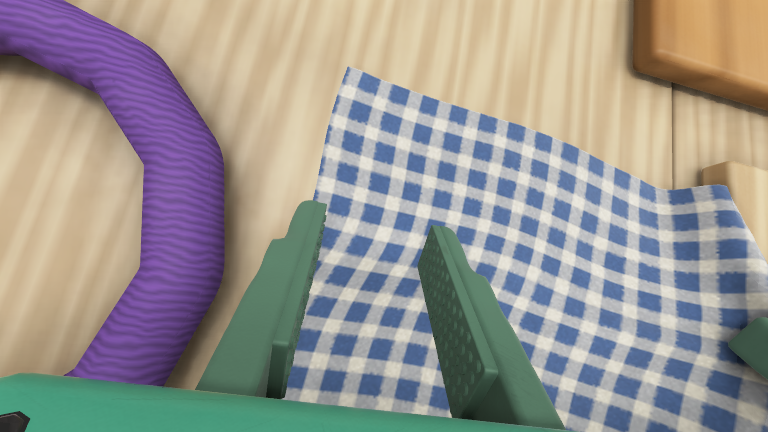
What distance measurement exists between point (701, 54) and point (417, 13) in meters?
0.199

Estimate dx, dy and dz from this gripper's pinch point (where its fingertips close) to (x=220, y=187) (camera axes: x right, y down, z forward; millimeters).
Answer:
(-74, -17, 9)

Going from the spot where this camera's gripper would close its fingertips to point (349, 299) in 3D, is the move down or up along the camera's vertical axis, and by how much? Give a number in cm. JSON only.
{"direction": "down", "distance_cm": 4.2}

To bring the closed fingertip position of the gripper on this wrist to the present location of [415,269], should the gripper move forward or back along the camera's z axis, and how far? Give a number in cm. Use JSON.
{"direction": "forward", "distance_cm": 3.8}

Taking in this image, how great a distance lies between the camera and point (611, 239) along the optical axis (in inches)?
8.18

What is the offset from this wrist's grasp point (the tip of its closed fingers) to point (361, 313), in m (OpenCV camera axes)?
(-0.008, 0.049, 0.029)

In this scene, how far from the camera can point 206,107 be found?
181 mm

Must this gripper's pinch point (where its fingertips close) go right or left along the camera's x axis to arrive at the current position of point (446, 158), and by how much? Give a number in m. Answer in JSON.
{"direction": "right", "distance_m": 0.043}

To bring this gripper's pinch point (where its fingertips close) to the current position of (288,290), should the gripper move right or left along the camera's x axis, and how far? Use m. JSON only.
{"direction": "left", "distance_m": 0.019}

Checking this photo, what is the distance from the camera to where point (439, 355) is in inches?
3.86

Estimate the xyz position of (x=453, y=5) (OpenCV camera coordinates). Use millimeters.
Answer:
(48, -144, 221)

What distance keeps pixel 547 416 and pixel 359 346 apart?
0.120 metres

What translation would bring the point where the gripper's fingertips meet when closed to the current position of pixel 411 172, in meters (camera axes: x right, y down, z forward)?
(0.021, -0.030, 0.048)

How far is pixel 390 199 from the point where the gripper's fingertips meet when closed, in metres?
0.046

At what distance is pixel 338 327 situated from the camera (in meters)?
0.172

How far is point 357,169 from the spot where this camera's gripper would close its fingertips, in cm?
5.4

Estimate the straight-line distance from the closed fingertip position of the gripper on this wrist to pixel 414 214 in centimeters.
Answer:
5.0

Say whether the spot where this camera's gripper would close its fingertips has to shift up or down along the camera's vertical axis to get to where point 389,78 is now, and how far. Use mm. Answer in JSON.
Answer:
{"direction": "up", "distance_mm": 90}

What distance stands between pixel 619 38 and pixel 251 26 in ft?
0.858

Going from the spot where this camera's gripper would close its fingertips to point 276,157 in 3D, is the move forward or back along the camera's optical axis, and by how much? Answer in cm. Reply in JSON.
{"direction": "forward", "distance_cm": 3.6}
